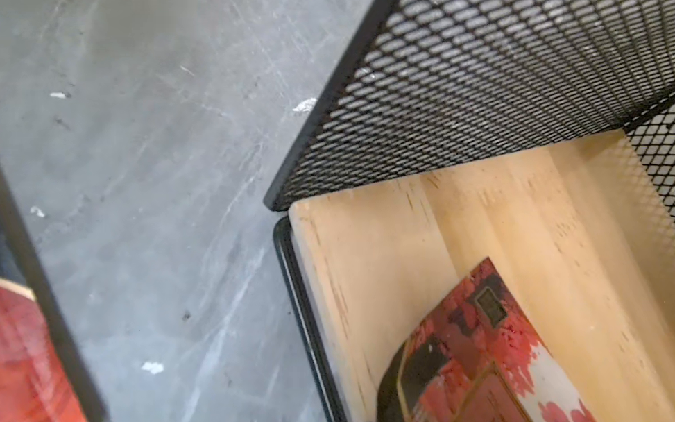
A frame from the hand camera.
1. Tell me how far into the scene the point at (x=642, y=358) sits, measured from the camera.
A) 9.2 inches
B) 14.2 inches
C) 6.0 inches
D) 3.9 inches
C) 6.0 inches
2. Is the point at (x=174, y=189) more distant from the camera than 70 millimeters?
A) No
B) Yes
B) Yes
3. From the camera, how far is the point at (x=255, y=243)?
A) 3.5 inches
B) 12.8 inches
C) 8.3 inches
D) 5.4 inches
D) 5.4 inches
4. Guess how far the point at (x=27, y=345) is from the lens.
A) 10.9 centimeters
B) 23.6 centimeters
A) 10.9 centimeters
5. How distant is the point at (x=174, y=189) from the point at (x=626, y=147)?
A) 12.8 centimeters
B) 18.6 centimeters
B) 18.6 centimeters
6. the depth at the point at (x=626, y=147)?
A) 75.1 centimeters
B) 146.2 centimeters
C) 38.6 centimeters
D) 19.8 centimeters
D) 19.8 centimeters
